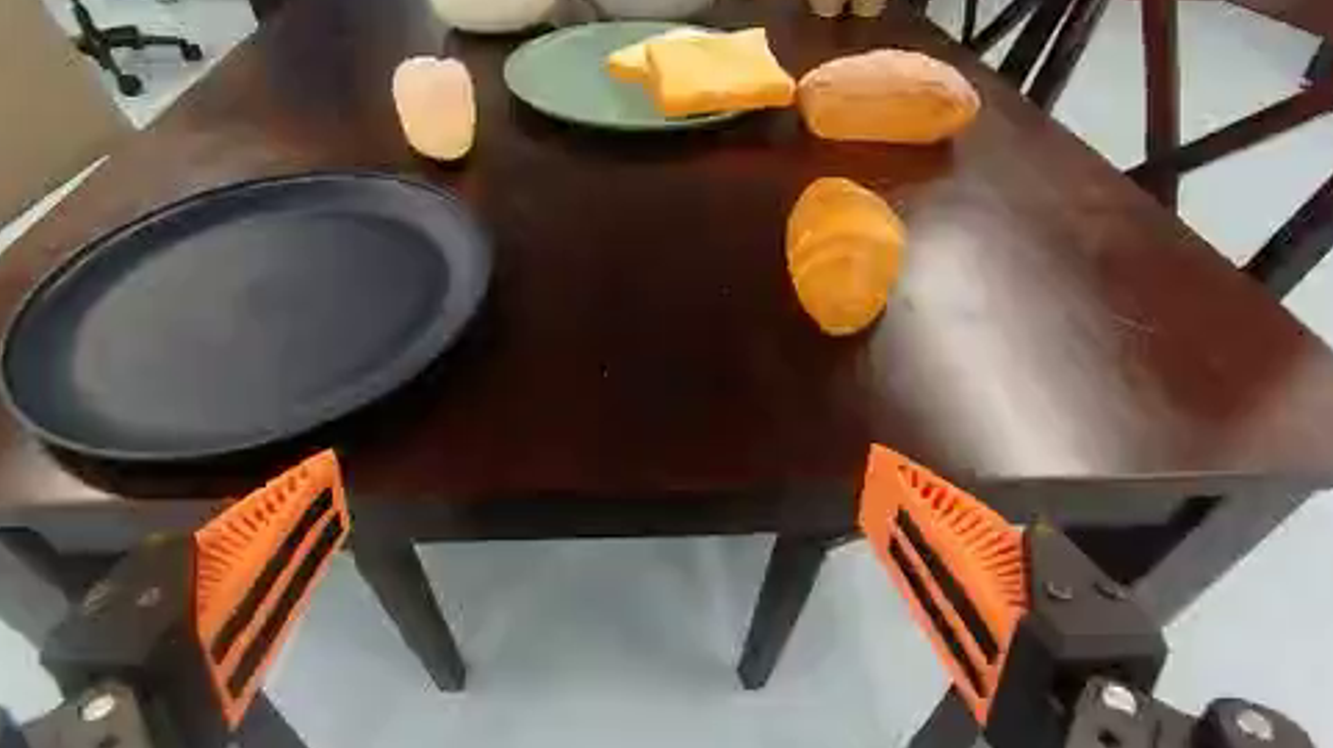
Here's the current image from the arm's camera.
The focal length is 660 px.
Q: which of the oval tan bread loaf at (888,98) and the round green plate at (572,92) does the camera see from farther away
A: That's the round green plate.
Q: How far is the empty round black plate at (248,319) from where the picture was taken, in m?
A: 0.364 metres from the camera.
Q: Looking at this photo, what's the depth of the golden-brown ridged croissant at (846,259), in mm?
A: 352 millimetres.
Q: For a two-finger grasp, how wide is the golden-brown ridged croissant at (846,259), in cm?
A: Somewhere near 6.1 centimetres.
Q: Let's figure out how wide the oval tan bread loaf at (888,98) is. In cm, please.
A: 6.8 centimetres
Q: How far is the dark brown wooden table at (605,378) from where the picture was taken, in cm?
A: 33.1 centimetres.
